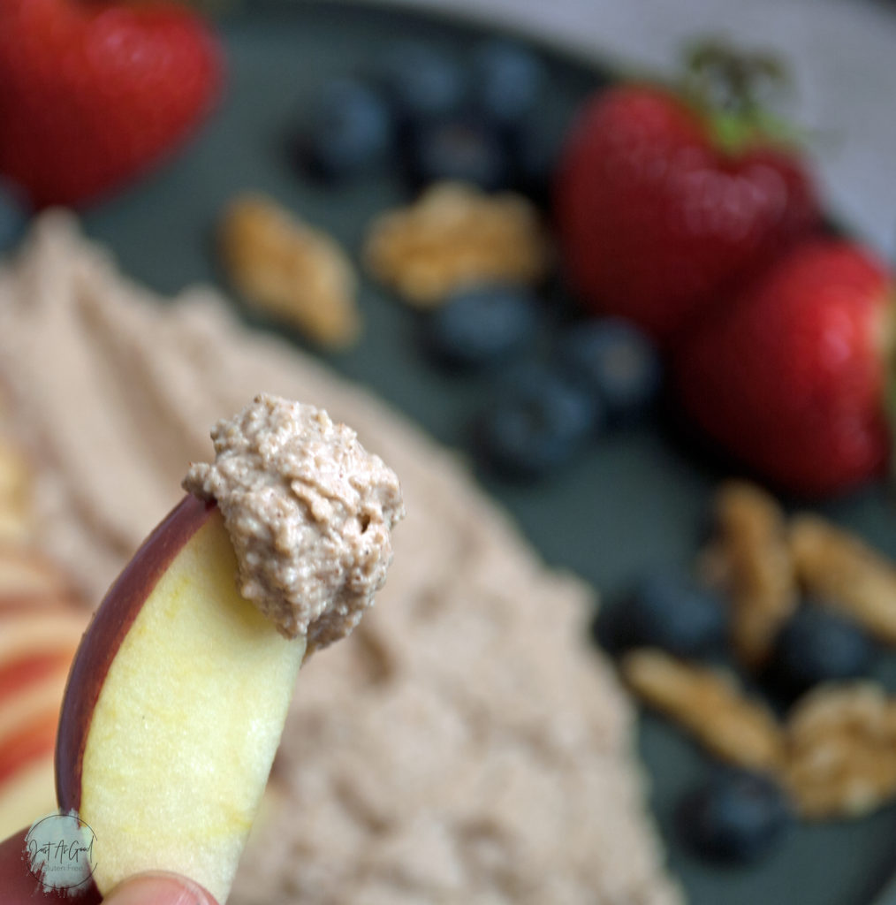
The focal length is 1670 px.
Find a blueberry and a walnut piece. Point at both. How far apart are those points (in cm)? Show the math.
Blueberry: pixel (535, 423), depth ≈ 23.2 cm
Walnut piece: pixel (754, 567), depth ≈ 22.2 cm
Offset in the image plane ≈ 3.4 cm
Depth offset = 23.2 - 22.2 = 1.0 cm
Total distance = sqrt(offset in the image plane^2 + depth offset^2) = sqrt(3.4^2 + 1.0^2) = 3.5 cm
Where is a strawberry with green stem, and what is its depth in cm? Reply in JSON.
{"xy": [679, 192], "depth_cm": 23.4}
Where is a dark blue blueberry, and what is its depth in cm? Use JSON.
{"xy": [665, 617], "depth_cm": 21.3}
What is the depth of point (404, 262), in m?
0.252
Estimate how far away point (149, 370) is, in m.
0.222
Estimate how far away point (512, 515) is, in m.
0.231
